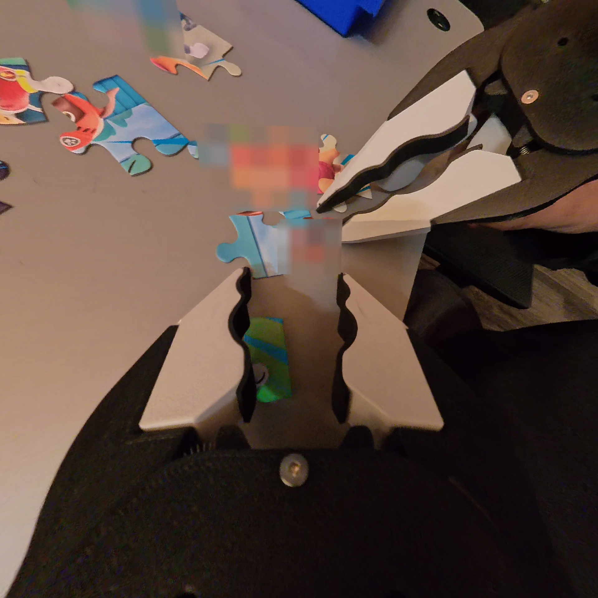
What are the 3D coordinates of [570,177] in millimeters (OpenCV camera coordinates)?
(119, -53, 110)

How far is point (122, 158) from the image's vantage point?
0.147 m

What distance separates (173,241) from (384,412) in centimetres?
13.8

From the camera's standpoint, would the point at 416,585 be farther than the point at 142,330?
No

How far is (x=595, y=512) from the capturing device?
0.117m

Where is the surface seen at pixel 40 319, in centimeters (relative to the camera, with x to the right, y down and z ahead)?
(-12.0, 1.0, 11.7)

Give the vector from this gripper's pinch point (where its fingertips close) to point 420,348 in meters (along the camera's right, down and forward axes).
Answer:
(0.041, 0.031, -0.068)

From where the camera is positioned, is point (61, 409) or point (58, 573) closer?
point (58, 573)

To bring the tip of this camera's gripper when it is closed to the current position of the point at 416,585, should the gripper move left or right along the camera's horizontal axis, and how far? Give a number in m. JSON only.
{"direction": "right", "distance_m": 0.018}

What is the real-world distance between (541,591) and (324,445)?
0.111m

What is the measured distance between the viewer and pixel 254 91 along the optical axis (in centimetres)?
19.0

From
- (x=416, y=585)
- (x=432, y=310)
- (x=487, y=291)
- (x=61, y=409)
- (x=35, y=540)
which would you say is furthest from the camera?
(x=487, y=291)

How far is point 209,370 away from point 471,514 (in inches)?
2.67

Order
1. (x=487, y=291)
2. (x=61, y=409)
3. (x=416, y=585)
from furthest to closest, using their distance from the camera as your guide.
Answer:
(x=487, y=291) → (x=61, y=409) → (x=416, y=585)

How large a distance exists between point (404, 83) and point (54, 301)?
0.336 metres

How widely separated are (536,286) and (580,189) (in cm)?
166.3

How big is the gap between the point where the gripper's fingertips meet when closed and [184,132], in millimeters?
121

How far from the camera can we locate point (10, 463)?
0.102 m

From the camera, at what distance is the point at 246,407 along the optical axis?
74 mm

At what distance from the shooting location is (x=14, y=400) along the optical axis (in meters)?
0.107

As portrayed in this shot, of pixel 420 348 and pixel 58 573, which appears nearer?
pixel 58 573

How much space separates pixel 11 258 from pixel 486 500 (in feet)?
0.642

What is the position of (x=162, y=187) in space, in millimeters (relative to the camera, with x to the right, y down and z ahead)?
(-82, -67, 150)

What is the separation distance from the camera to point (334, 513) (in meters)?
0.045

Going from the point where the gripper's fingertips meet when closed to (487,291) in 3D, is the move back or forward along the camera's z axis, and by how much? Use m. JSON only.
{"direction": "forward", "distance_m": 0.161}

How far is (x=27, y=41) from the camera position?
0.483ft

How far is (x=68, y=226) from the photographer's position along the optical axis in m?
0.130
